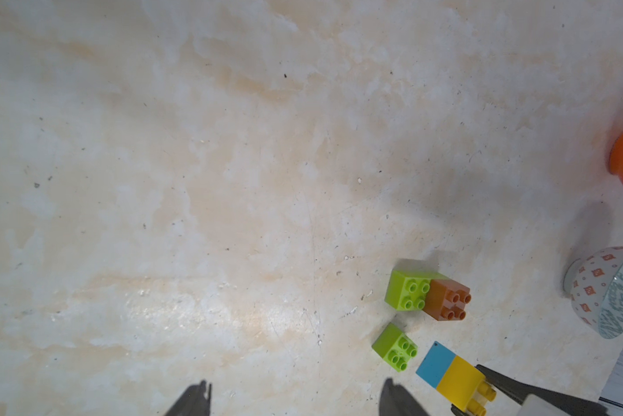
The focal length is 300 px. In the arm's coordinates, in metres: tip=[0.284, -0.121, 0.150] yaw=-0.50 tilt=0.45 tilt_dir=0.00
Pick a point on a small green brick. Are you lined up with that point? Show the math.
Small green brick: pixel (393, 346)
Going straight down, the gripper lands at: (212, 250)
Gap right in the image ~ 0.162 m
Gap up in the image ~ -0.110 m
Image right, in the arm's axes = (cos(yaw), sin(yaw)) = (cos(-0.50), sin(-0.50)) = (0.878, -0.479)
Image up, in the arm's axes = (-sin(yaw), cos(yaw)) = (0.479, 0.878)
Move = gap right * image right + gap up * image up = 0.162 * (0.878, -0.479) + (-0.110) * (0.479, 0.878) = (0.090, -0.174) m
New position = tip + move = (0.284, -0.121) + (0.090, -0.174) = (0.374, -0.295) m
Length of the move = sqrt(0.090**2 + (-0.174)**2) = 0.196 m
Lined up (within 0.02 m)? 0.196 >= 0.02, so no
